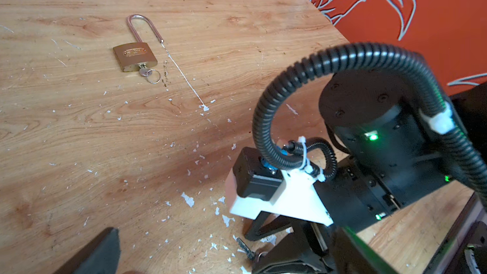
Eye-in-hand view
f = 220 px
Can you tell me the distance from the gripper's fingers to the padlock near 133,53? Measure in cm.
Approximately 33.7 cm

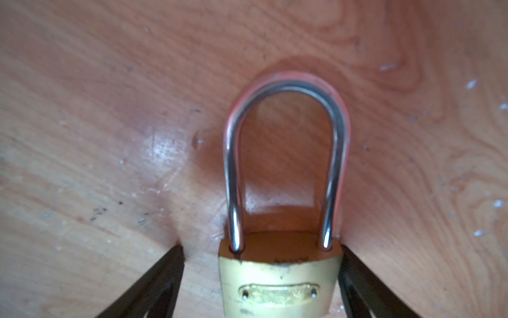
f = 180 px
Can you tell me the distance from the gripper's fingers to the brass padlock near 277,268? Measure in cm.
Approximately 2.0 cm

